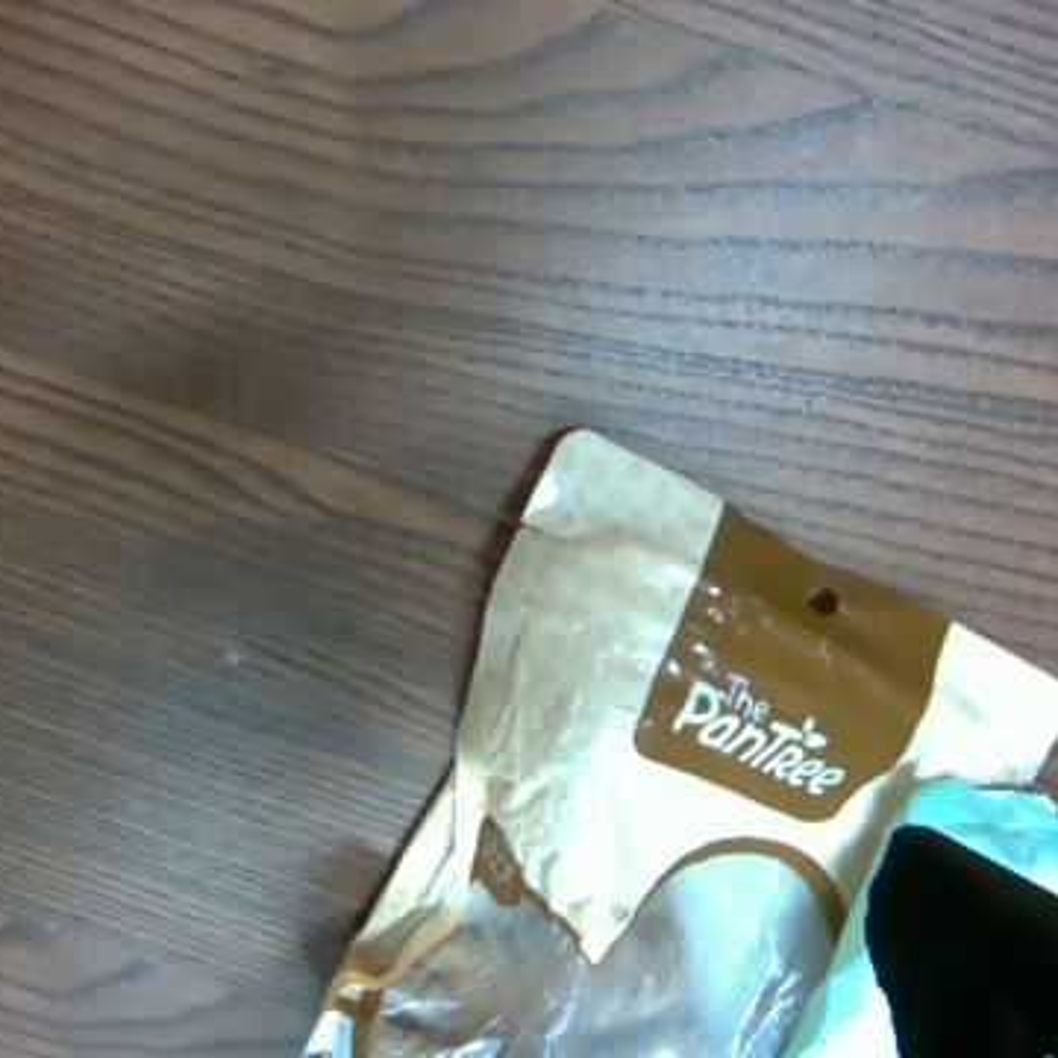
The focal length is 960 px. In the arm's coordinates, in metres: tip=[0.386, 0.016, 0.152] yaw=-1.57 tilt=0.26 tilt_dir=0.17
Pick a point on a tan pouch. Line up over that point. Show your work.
Tan pouch: pixel (727, 695)
Going straight down, the gripper lands at: (429, 542)
Gap right in the picture ≈ 0.072 m
Gap up in the picture ≈ -0.029 m
Picture right, in the arm's axes = (cos(yaw), sin(yaw)) = (cos(-1.57), sin(-1.57)) = (0.001, -1.000)
Picture up, in the arm's axes = (-sin(yaw), cos(yaw)) = (1.000, 0.001)
Move = gap right * picture right + gap up * picture up = 0.072 * (0.001, -1.000) + (-0.029) * (1.000, 0.001) = (-0.029, -0.072) m
New position = tip + move = (0.386, 0.016) + (-0.029, -0.072) = (0.357, -0.056) m
Length of the move = sqrt((-0.029)^2 + (-0.072)^2) = 0.078 m
Lined up to begin with (within 0.02 m)? 0.078 >= 0.02, so no
